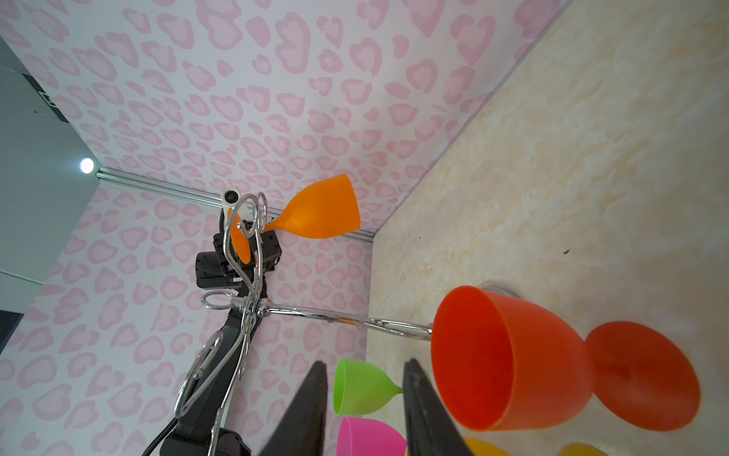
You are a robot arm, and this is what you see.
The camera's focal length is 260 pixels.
(1) Given the spot at pixel (146, 298) and the spot at pixel (312, 35), return the one farther from the camera.
Solution: spot at pixel (146, 298)
(2) What's the difference between how far the spot at pixel (251, 364) is and how far the spot at pixel (554, 46) is from the camera in inches? Leave out the unit.
Solution: 17.0
(3) Farther one, the spot at pixel (503, 60) or the spot at pixel (559, 211)?
Solution: spot at pixel (503, 60)
